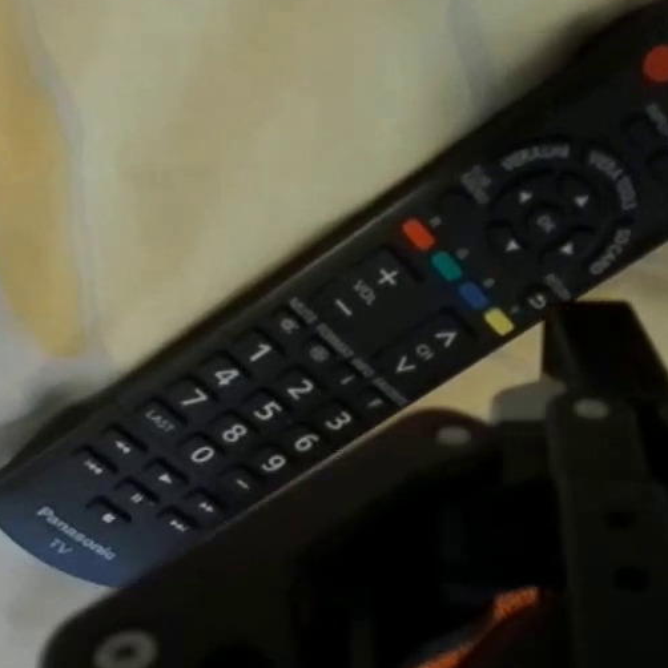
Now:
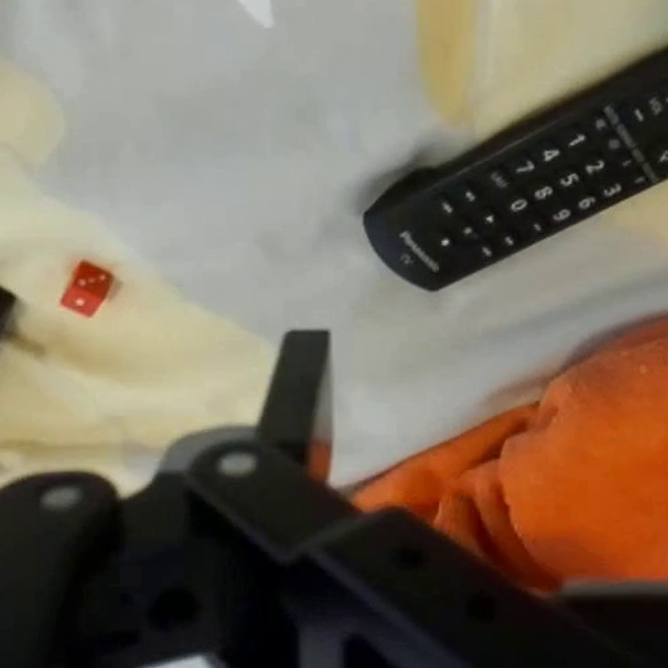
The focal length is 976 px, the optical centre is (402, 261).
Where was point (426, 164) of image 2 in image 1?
[66, 403]
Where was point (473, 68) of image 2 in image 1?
[82, 276]
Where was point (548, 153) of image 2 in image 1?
[224, 375]
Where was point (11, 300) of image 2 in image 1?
out of view
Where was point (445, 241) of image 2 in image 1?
[108, 516]
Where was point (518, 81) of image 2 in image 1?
[156, 285]
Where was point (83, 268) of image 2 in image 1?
out of view
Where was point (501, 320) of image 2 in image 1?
hidden
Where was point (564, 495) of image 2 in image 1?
out of view
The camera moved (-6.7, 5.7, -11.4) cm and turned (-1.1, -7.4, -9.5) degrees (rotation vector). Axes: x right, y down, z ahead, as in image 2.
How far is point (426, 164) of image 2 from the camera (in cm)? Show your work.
Same point in image 1: (66, 403)
Lens distortion: small
Corrected for the turn = (66, 403) rotated by (1.1, 7.4, 9.5) degrees = (185, 334)
Shift in x = 185 - 426 = -241 px
Pixels from centre = 185 - 402 = -217 px
Depth = (focal length · move right - pixels from centre · move ahead) / shift = (976 · (-6.7) - (-217) · (-11.4)) / (-241) = (-6539.2 - 2473.8) / (-241) = -9013 / (-241) = 37.4 cm
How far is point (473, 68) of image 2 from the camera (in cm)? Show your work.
Same point in image 1: (82, 276)
Lens distortion: small
Corrected for the turn = (82, 276) rotated by (1.1, 7.4, 9.5) degrees = (219, 216)
Shift in x = 219 - 473 = -254 px
Pixels from centre = 219 - 402 = -183 px
Depth = (focal length · move right - pixels from centre · move ahead) / shift = (976 · (-6.7) - (-183) · (-11.4)) / (-254) = (-6539.2 - 2086.2) / (-254) = -8625.4 / (-254) = 34.0 cm
